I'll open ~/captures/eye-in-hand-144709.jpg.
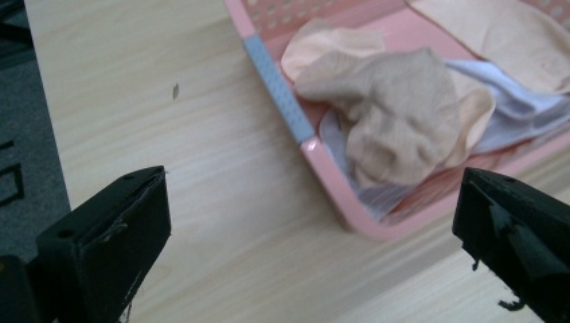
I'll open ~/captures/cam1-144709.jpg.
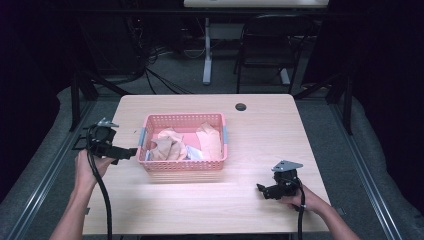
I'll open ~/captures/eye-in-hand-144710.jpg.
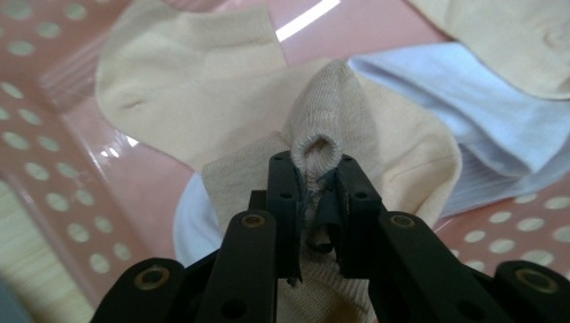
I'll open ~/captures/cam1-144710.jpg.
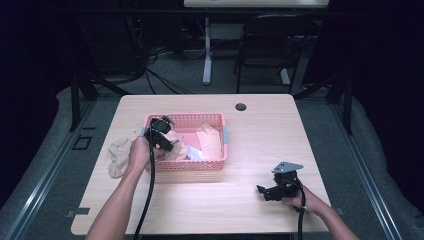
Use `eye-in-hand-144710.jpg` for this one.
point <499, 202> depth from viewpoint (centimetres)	14.4
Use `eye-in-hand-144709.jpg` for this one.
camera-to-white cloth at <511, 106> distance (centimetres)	22.7
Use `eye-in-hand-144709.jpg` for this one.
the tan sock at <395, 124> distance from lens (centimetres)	19.6
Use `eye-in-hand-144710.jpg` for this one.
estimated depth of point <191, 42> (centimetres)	14.9
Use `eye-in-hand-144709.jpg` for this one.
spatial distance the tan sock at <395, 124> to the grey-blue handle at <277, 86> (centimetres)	8.5
